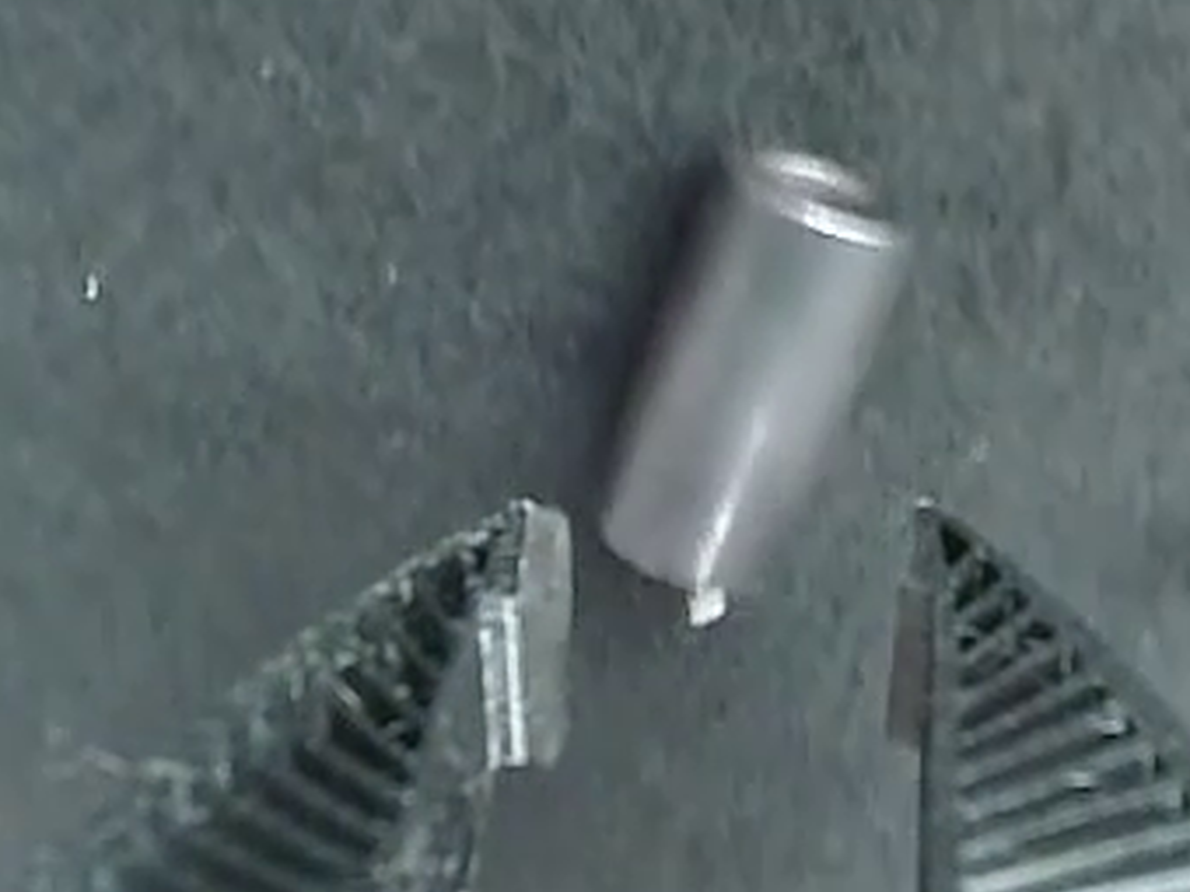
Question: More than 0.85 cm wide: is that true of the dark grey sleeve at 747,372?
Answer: Yes

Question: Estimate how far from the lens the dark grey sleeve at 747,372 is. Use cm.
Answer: The dark grey sleeve at 747,372 sits about 13.7 cm away.

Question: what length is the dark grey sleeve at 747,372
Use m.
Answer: It's 0.041 m long.

